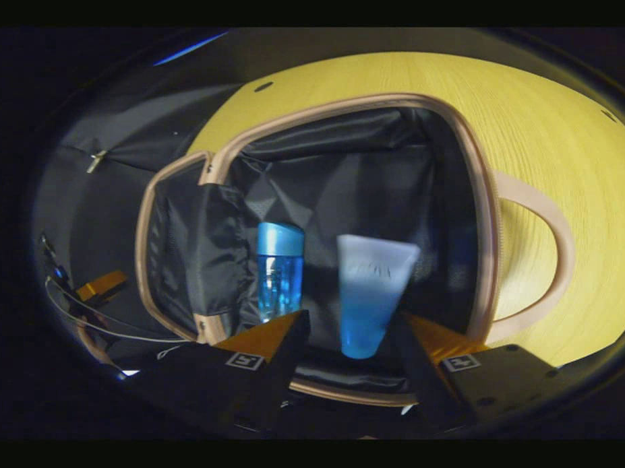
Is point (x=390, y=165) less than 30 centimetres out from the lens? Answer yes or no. Yes
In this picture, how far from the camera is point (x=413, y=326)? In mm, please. 104 millimetres
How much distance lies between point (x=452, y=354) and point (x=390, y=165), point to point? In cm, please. 18.0 centimetres
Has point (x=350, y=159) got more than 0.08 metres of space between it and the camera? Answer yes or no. Yes
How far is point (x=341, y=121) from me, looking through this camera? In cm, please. 16.1 centimetres
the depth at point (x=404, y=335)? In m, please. 0.106 metres
